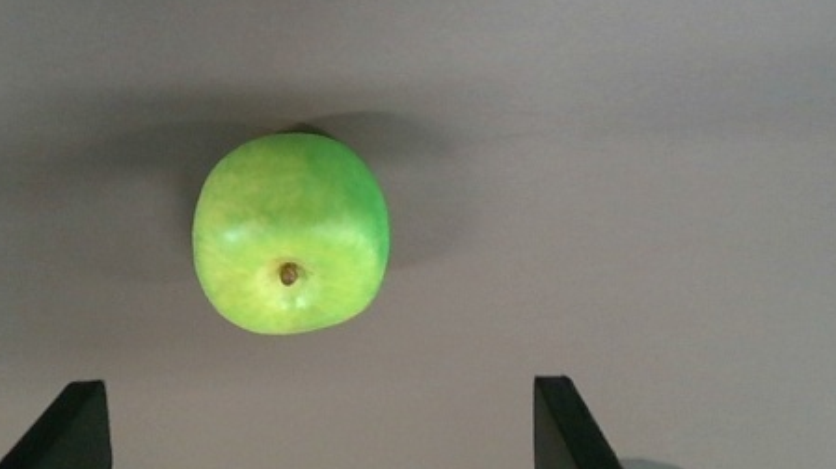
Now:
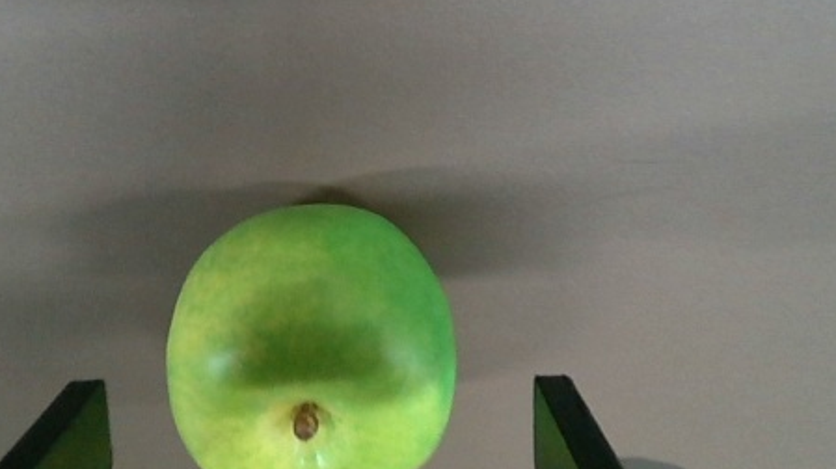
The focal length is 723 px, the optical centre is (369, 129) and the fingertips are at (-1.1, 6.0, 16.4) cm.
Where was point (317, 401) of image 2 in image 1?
[297, 259]
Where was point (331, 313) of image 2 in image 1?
[310, 201]
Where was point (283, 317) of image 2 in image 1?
[279, 202]
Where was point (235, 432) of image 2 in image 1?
[242, 278]
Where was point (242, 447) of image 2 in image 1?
[246, 288]
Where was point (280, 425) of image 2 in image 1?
[272, 275]
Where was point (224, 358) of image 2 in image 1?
[238, 228]
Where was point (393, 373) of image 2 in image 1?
[349, 241]
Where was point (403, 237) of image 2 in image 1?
[356, 156]
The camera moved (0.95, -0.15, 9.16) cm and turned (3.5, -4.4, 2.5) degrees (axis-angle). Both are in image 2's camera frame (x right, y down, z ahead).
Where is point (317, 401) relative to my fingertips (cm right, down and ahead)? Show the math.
Same point in image 1: (297, 259)
Lens distortion: small
With the camera's turn undone = (297, 259) rotated by (-3.5, 4.4, -2.5) degrees = (359, 306)
Shift in y = 306 − 401 = -95 px
Pixels from centre = 306 − 129 = 177 px
Depth = (focal length × move down − pixels from centre × move ahead) ÷ shift = (723 × (-0.15) − 177 × 9.16) ÷ (-95) = (-108.45 − 1621.32) ÷ (-95) = -1729.77 ÷ (-95) = 18.2 cm
Right of the camera = (x − centre x) × depth ÷ focal length = (317 − 369) × 18.2 ÷ 723 = -1.3 cm
Down from the camera = (y − centre y) × depth ÷ focal length = (401 − 129) × 18.2 ÷ 723 = 6.8 cm
From the fingertips = (right, down, depth) − fingertips = (-1.3, 6.8, 18.2) − (-1.1, 6.0, 16.4) = (-0.2, 0.8, 1.8) cm
Between the fingers? no
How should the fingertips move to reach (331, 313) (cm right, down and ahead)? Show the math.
Same point in image 1: (310, 201)
Lens distortion: small
With the camera's turn undone = (310, 201) rotated by (-3.5, 4.4, -2.5) degrees = (370, 247)
Shift in y = 247 − 313 = -66 px
Pixels from centre = 247 − 129 = 118 px
Depth = (focal length × move down − pixels from centre × move ahead) ÷ shift = (723 × (-0.15) − 118 × 9.16) ÷ (-66) = (-108.45 − 1080.88) ÷ (-66) = -1189.33 ÷ (-66) = 18.0 cm
Right of the camera = (x − centre x) × depth ÷ focal length = (331 − 369) × 18.0 ÷ 723 = -0.9 cm
Down from the camera = (y − centre y) × depth ÷ focal length = (313 − 129) × 18.0 ÷ 723 = 4.6 cm
From the fingertips = (right, down, depth) − fingertips = (-0.9, 4.6, 18.0) − (-1.1, 6.0, 16.4) = (0.2, -1.4, 1.6) cm
Between the fingers? no
